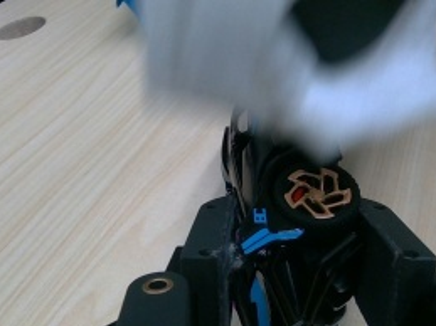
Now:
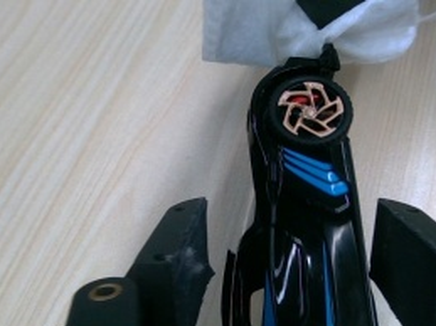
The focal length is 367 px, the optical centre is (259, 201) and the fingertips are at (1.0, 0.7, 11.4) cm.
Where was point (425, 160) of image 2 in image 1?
[411, 196]
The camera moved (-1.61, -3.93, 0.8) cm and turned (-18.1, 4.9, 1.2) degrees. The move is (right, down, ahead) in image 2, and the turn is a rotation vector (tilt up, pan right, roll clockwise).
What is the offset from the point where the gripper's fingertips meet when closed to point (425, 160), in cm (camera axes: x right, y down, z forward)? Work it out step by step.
In image 1: (411, 196)
Lens distortion: small
Corrected for the turn = (411, 196) rotated by (18.1, -4.9, -1.2) degrees = (381, 75)
Disparity in y = 75 − 160 = -85 px
Pixels from centre = 75 − 201 = -126 px
Depth = (focal length × move down − pixels from centre × move ahead) ÷ disparity = (367 × (-3.93) − (-126) × 0.8) ÷ (-85) = (-1442.31 − (-100.8)) ÷ (-85) = -1341.51 ÷ (-85) = 15.8 cm
Right of the camera = (x − centre x) × depth ÷ focal length = (425 − 259) × 15.8 ÷ 367 = 7.1 cm
Down from the camera = (y − centre y) × depth ÷ focal length = (160 − 201) × 15.8 ÷ 367 = -1.8 cm
From the fingertips = (right, down, depth) − fingertips = (7.1, -1.8, 15.8) − (1.0, 0.7, 11.4) = (6.1, -2.5, 4.4) cm
Would the fingertips close on that exact spot? no
